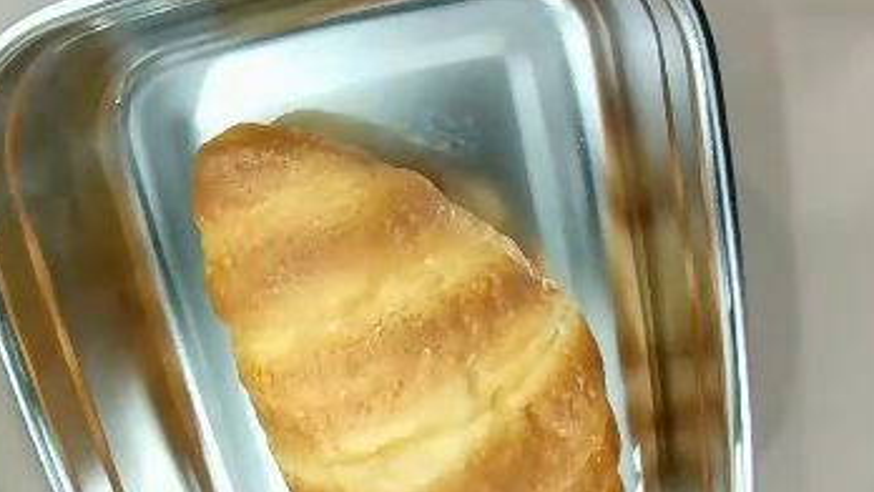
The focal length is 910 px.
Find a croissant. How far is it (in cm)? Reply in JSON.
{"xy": [415, 387], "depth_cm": 15.9}
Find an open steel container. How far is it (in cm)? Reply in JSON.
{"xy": [41, 174], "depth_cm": 16.4}
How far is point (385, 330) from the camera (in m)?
0.161
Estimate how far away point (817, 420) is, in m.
0.204
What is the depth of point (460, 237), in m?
0.169
